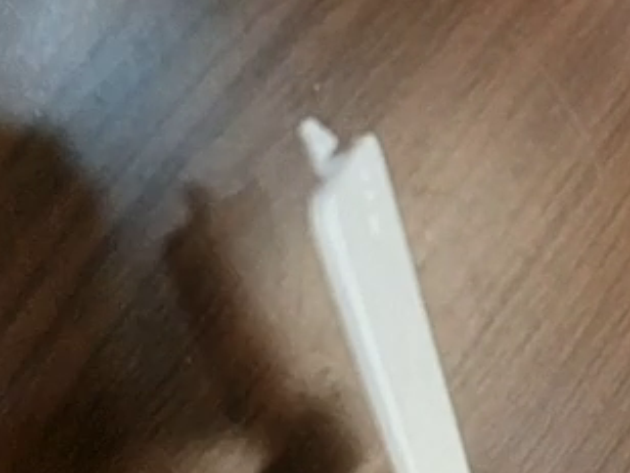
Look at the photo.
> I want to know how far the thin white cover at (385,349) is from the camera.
I'd estimate 0.063 meters.
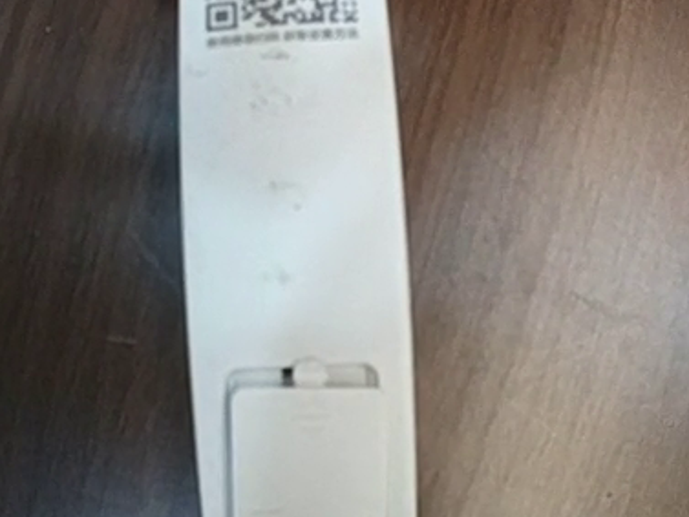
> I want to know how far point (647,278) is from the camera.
I'd estimate 0.117 meters.
